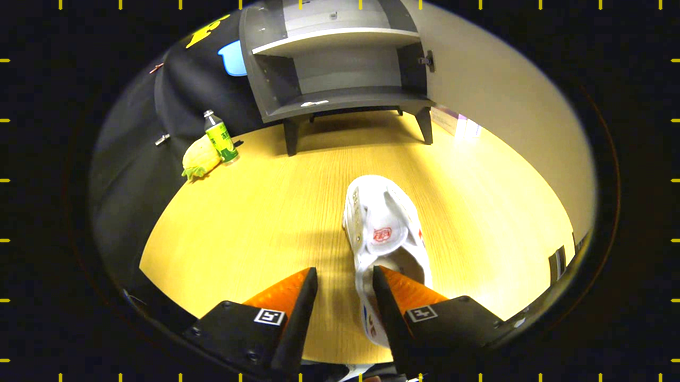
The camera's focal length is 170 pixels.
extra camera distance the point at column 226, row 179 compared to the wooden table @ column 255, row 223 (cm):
12.5
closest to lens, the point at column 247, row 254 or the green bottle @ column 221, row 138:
point at column 247, row 254
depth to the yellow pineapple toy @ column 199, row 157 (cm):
38.5
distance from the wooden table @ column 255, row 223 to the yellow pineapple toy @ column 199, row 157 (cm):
37.9
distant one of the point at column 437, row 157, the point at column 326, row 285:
point at column 437, row 157
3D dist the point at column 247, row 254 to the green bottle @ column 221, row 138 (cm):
38.3
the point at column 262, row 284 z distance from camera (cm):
17.6
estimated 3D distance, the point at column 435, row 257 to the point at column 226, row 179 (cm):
48.2
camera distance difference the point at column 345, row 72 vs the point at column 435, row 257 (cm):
23.9
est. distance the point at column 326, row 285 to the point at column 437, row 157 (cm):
33.6
